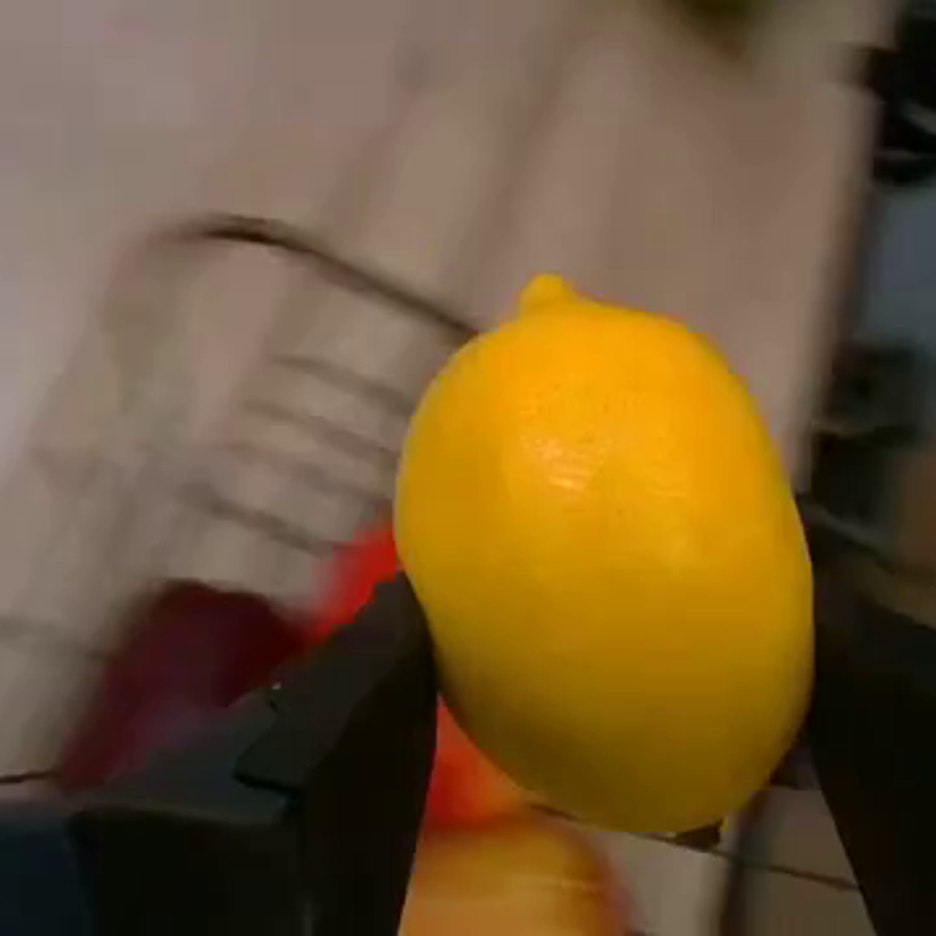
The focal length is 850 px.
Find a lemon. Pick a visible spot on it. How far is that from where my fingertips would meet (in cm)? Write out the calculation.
Where the fingertips would meet: at (604, 623), depth ≈ 11.0 cm
Lemon: at (604, 560), depth ≈ 8.2 cm
Forward = object depth − fingertip depth = 8.2 − 11.0 = -2.8 cm
Right of the fingertips ≈ -0.3 cm
Down from the fingertips ≈ -1.1 cm
Distance = √(forward² + right² + down²) = √((-2.8)² + (-0.3)² + (-1.1)²) = 3.0 cm
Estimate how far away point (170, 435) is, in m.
0.260
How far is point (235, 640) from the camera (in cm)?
20.8
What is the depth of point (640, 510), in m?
0.082
